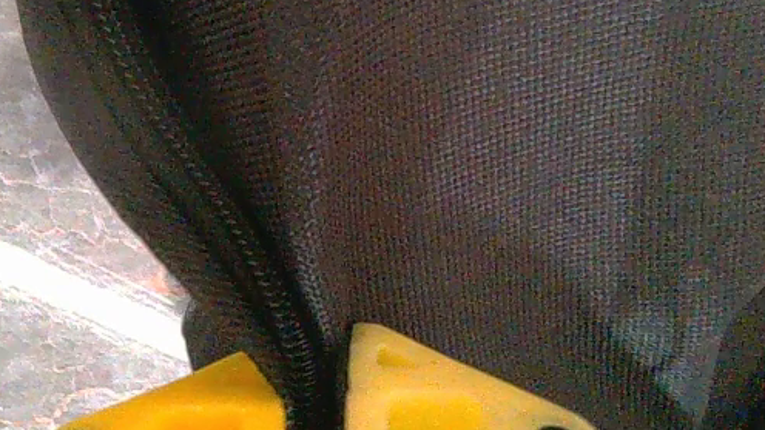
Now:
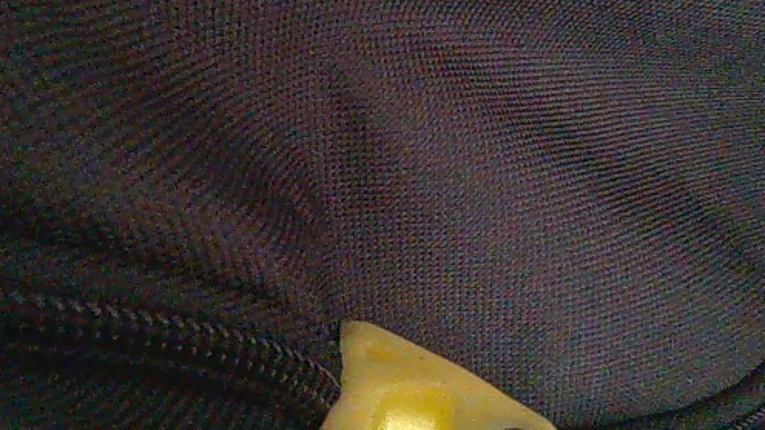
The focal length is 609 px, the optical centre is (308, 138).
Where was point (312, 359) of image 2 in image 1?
on the gripper
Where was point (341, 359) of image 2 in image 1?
on the gripper
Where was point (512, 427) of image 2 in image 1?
on the gripper
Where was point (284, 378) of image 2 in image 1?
on the gripper
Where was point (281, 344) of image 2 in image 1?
on the gripper
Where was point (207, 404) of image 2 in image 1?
on the gripper
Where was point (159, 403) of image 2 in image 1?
on the gripper
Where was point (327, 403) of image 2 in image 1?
on the gripper
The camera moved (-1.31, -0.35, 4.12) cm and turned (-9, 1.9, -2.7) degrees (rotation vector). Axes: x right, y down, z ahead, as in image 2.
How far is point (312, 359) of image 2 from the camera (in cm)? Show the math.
Match in image 1: it moves with the camera, so can't triangulate
Estimated depth ≈ 7.6 cm
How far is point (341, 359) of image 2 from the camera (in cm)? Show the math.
Match in image 1: it moves with the camera, so can't triangulate
Estimated depth ≈ 8.1 cm
